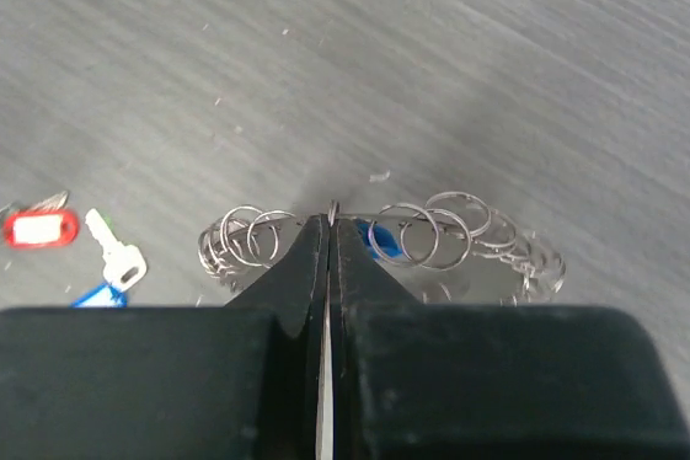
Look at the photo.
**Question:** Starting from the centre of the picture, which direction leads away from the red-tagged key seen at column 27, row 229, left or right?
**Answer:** right

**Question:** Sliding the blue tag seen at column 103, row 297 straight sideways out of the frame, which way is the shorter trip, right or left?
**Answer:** left

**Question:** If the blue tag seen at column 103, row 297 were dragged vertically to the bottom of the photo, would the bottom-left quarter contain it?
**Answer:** yes

